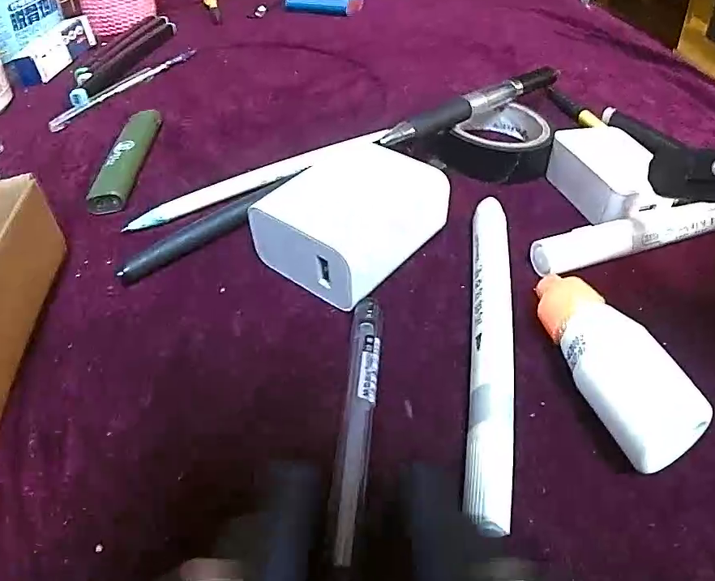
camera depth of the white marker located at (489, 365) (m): 0.14
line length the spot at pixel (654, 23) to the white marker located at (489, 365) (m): 3.14
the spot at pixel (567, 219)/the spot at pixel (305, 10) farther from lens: spot at pixel (305, 10)
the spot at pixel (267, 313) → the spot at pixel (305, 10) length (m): 0.37
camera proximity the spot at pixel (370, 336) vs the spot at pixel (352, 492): spot at pixel (352, 492)
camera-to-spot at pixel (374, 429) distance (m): 0.13
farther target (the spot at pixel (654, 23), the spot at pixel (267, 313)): spot at pixel (654, 23)
